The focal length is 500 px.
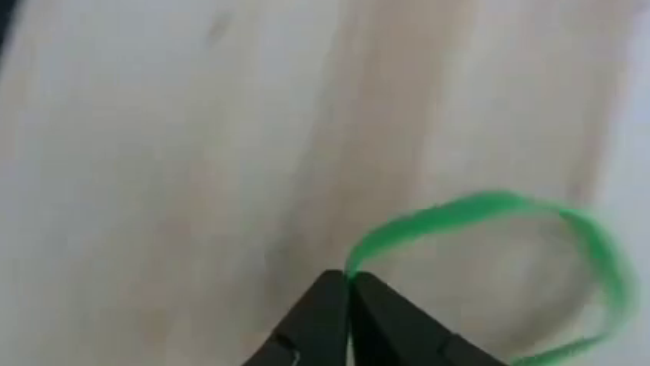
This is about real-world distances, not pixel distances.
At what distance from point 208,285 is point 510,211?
2.88 inches

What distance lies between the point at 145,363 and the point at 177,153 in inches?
1.87

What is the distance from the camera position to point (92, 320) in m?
0.107

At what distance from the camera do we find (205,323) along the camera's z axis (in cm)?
11.0

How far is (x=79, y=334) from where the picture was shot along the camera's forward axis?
0.350ft

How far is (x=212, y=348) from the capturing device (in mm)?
110

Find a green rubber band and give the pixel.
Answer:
[544,271]

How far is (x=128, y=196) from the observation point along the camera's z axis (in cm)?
11.0

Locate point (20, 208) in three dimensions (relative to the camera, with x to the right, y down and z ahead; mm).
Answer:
(-67, 6, 107)

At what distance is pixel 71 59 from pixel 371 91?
68mm

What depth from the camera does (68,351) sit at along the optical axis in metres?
0.106

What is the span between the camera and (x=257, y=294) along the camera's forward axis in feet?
0.368

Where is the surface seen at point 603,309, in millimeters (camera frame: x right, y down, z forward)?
(68, 31, 122)

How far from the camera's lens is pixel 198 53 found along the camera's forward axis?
115 millimetres
